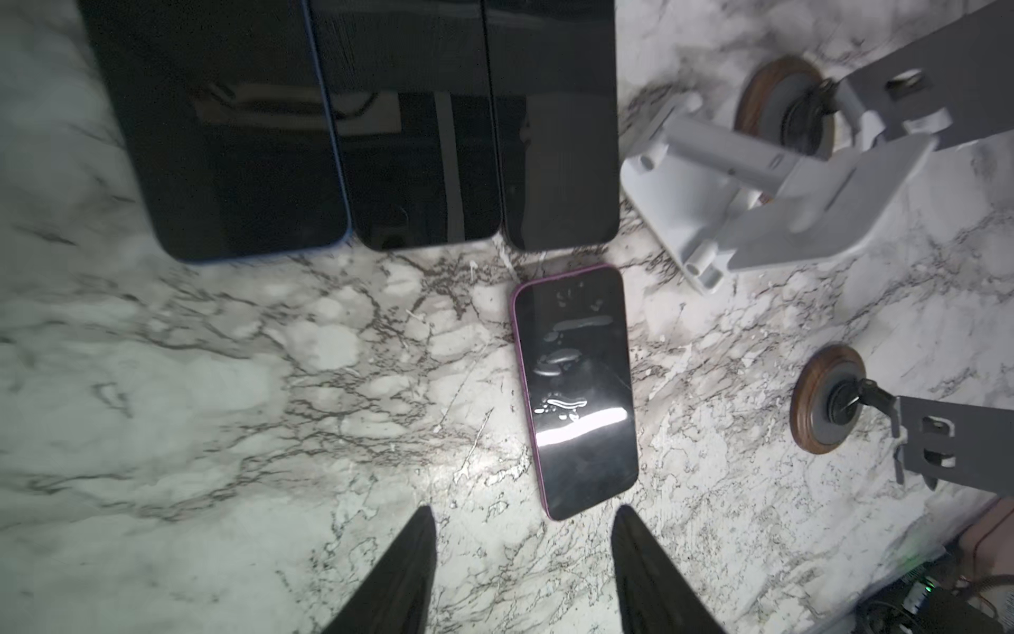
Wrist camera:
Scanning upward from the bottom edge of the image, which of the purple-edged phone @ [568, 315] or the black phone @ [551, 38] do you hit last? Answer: the black phone
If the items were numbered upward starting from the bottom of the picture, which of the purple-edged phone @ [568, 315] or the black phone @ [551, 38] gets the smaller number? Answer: the purple-edged phone
